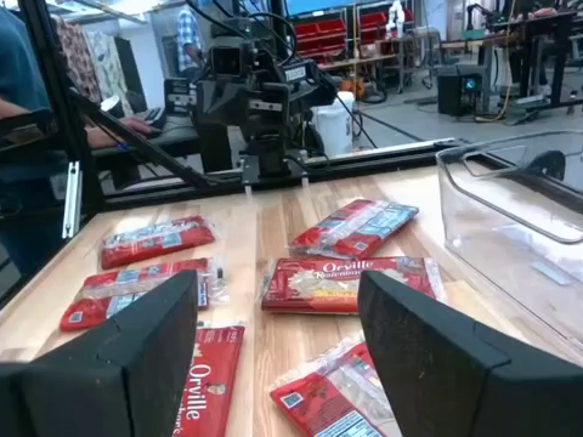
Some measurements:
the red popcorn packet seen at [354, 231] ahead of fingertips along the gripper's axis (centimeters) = 34
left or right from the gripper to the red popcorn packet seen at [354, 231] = right
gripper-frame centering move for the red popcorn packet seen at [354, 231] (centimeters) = right: 12, then down: 12
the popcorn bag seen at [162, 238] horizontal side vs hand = left
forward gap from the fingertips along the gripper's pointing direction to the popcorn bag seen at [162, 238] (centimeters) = 40
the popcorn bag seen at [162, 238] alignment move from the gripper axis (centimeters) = left: 12, then down: 16
